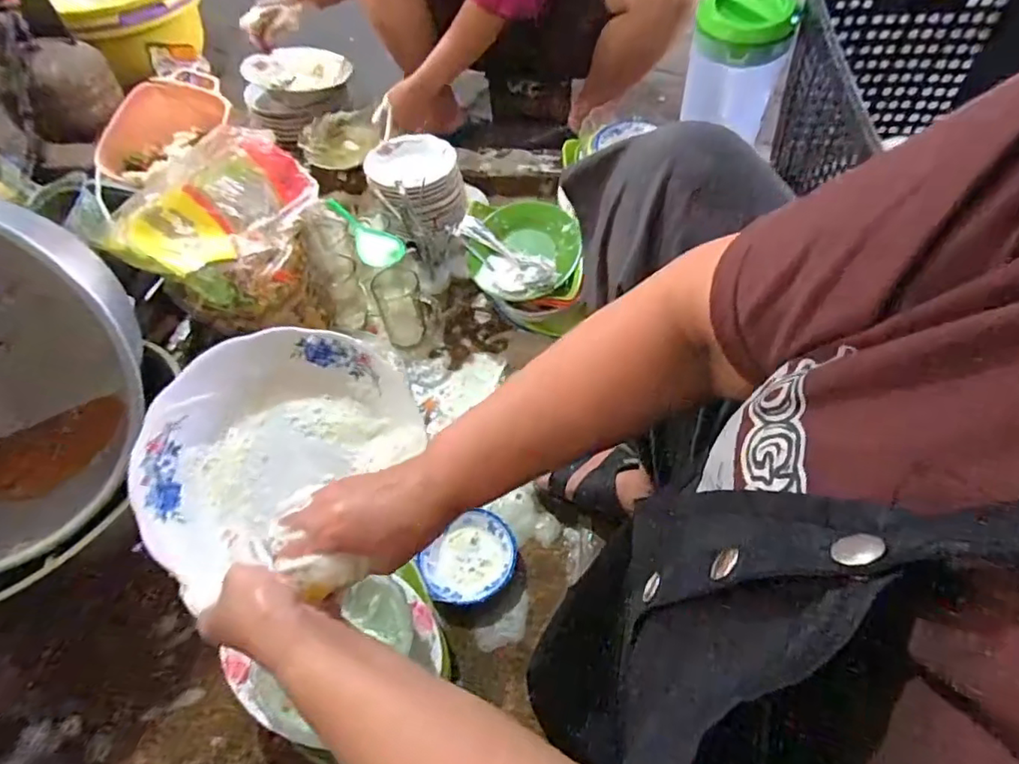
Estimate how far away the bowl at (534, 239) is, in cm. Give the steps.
Opposite edges: (466, 248), (581, 248)
True size ≈ 17.3 cm
Size in the image = 581 - 466 = 115 px
Focal length ≈ 580 px
Depth = focal length * true size / size in the image = 580 * 17.3 / 115 = 87.3 cm
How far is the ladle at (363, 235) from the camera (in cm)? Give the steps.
Opposite edges: (324, 203), (407, 252)
True size ≈ 15.5 cm
Size in the image = sqrt((407 - 324)^2 + (252 - 203)^2) = 96 px
Depth = focal length * true size / size in the image = 580 * 15.5 / 96 = 93.6 cm
